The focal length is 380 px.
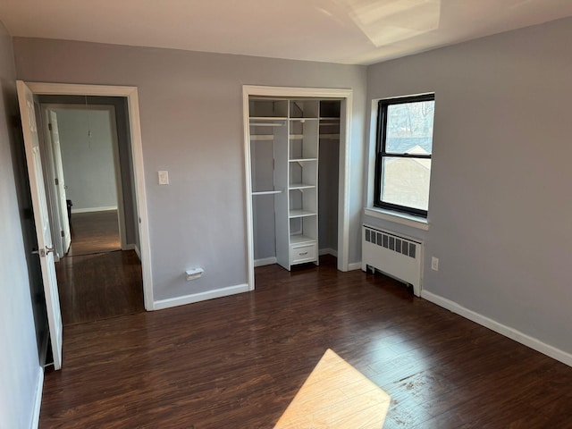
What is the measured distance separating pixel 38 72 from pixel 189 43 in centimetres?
117

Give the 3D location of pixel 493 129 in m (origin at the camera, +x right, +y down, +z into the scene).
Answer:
(1.65, -0.68, 3.06)

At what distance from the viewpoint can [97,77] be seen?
10.3 feet

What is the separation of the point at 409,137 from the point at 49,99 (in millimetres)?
4637

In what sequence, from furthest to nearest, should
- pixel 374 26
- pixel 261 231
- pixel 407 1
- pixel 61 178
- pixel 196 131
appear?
pixel 61 178, pixel 261 231, pixel 196 131, pixel 374 26, pixel 407 1

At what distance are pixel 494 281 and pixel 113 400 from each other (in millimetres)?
2980

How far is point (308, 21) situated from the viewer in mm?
2506

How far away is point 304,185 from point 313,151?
0.45 metres

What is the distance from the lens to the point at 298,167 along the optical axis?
4.94 m

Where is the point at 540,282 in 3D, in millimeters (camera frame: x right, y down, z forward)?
(1885, 507, 2848)

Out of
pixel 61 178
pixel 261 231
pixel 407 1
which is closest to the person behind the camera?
pixel 407 1

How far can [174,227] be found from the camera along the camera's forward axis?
12.0ft

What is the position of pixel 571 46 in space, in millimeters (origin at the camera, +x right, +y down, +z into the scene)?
(1861, -1092, 2504)

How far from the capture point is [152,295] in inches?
144

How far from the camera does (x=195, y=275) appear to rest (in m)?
3.76

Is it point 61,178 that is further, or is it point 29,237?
point 61,178

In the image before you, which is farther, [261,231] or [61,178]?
[61,178]

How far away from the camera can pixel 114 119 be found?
5543mm

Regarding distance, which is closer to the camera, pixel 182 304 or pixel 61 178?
pixel 182 304

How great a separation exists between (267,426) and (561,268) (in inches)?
89.3

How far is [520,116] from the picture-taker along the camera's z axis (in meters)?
2.85

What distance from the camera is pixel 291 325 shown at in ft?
11.1

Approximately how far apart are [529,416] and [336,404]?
1.12m
